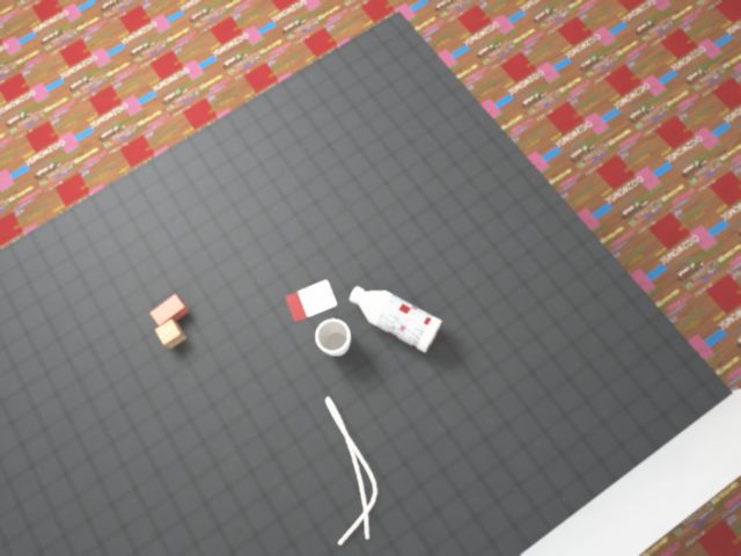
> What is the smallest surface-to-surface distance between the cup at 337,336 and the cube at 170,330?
25.9 cm
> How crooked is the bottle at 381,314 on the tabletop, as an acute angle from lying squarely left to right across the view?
30°
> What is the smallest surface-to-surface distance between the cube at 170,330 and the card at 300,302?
20.2 cm
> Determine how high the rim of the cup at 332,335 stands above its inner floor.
6.5 cm
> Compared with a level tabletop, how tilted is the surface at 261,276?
0°
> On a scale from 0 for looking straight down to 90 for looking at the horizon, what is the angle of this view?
18°
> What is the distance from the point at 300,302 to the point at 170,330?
24.5 cm
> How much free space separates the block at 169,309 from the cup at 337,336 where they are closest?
26.7 cm
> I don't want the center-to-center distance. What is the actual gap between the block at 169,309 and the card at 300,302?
18.9 cm
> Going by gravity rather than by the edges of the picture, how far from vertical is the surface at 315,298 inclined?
90°
